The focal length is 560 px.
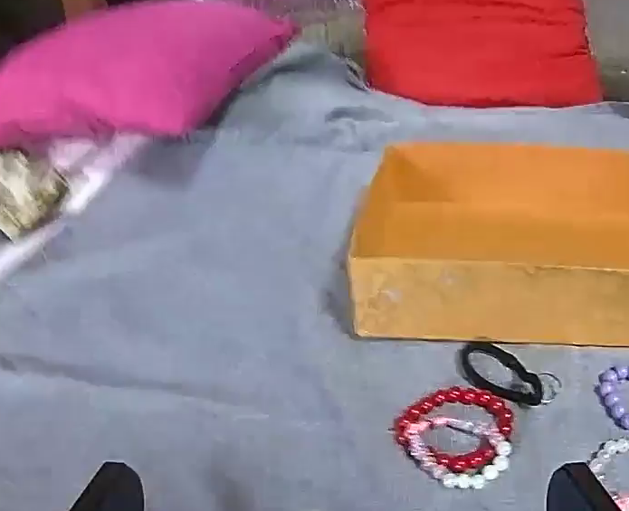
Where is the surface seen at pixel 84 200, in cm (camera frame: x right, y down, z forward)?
(-30.6, -7.9, 69.5)

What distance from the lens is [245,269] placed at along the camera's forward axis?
50.9 cm

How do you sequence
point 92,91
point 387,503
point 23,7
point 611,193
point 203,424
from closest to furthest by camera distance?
point 387,503 < point 203,424 < point 611,193 < point 92,91 < point 23,7

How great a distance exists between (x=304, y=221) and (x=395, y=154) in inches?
5.22

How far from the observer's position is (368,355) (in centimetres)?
38.1

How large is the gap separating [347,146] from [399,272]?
1.373 ft

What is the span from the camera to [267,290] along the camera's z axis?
47.2 centimetres

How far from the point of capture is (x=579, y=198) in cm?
48.8

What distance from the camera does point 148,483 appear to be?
0.937ft

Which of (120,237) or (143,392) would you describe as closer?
(143,392)

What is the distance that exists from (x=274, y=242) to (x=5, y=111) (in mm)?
401

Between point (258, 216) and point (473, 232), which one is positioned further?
point (258, 216)

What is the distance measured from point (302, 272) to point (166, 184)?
270 mm

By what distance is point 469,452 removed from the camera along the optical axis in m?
0.286

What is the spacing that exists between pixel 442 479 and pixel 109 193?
563 mm

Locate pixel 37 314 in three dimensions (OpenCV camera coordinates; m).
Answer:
(-0.254, 0.048, 0.462)

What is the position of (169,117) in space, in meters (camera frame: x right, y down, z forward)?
(-0.152, -0.147, 0.558)

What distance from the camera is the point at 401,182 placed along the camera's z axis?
1.749 ft

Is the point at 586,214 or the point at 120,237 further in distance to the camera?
the point at 120,237

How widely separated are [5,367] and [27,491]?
146 mm

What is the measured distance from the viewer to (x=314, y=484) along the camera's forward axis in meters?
0.282

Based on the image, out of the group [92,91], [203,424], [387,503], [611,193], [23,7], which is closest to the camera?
[387,503]

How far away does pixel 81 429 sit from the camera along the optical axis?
0.328 m
